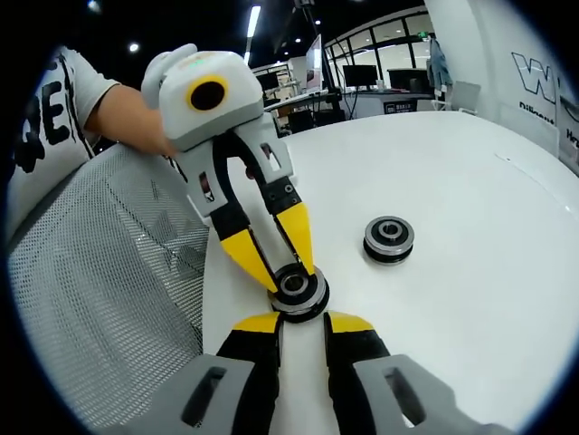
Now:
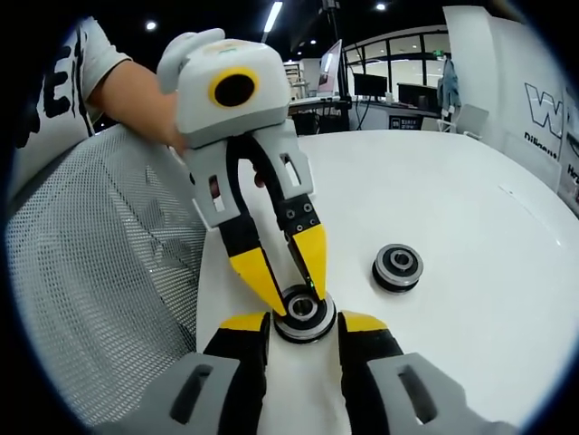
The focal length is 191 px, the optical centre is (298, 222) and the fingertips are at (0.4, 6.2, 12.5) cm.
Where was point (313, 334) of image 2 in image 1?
[305, 309]
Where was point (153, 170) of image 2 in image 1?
[158, 185]
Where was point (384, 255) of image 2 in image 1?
[373, 227]
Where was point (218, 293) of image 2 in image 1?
[223, 287]
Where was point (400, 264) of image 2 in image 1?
[389, 234]
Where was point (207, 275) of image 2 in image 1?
[211, 270]
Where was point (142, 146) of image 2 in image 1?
[142, 160]
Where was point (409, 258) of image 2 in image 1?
[398, 228]
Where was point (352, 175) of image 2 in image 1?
[341, 160]
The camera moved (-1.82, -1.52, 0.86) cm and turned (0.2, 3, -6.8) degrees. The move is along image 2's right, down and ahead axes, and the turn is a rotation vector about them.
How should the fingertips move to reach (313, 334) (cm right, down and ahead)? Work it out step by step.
In image 1: (305, 309)
Lens distortion: too large to triangulate
Estimated depth ~ 10.5 cm
Right of the camera ~ 1.0 cm
Down from the camera ~ 7.0 cm
Offset = (right, down, depth) - fingertips = (1.0, 7.0, 10.5) - (0.4, 6.2, 12.5) = (0.6, 0.8, -2.0) cm
Would the fingertips close on that exact spot? yes
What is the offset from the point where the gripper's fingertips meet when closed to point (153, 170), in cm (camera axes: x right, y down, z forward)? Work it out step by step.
In image 1: (158, 185)
Lens distortion: too large to triangulate
Estimated depth ~ 18.8 cm
Right of the camera ~ -18.7 cm
Down from the camera ~ -6.6 cm
Offset = (right, down, depth) - fingertips = (-18.7, -6.6, 18.8) - (0.4, 6.2, 12.5) = (-19.1, -12.8, 6.3) cm
Would the fingertips close on that exact spot? no
